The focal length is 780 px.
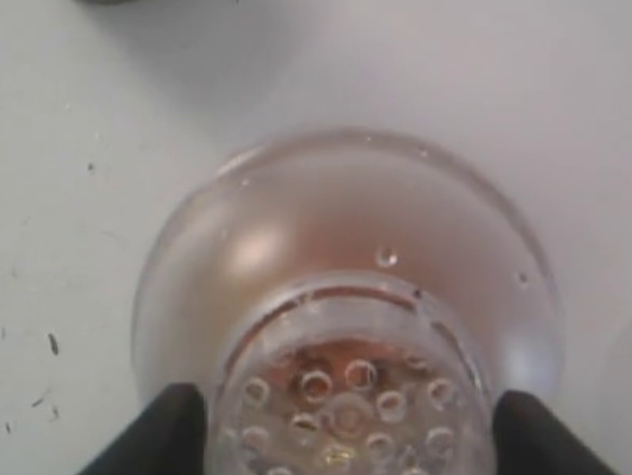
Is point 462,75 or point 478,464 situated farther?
point 462,75

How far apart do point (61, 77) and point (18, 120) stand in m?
0.025

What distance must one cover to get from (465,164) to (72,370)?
0.183 metres

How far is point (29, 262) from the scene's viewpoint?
1.064ft

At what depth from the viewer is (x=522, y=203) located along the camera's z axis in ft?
1.097

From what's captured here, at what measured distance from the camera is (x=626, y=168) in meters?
0.337

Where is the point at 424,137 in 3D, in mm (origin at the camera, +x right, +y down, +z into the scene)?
(47, -43, 337)

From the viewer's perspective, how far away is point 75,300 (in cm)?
32.2

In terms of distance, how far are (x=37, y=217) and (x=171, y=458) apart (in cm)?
25.2

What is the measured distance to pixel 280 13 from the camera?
343mm

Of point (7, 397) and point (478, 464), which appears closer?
point (478, 464)

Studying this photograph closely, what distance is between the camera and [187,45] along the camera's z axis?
0.339m

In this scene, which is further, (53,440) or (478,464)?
(53,440)

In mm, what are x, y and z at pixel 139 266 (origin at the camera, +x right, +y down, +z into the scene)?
(-72, 12, 325)

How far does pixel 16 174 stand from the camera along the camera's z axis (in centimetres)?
33.0

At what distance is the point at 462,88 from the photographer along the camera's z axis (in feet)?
1.121

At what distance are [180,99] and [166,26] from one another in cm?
3.3

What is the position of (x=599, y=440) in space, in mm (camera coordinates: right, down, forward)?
(117, 84, 319)

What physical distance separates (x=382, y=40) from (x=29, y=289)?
0.593 feet

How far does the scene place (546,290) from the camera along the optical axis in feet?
1.069

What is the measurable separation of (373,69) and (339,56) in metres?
0.015
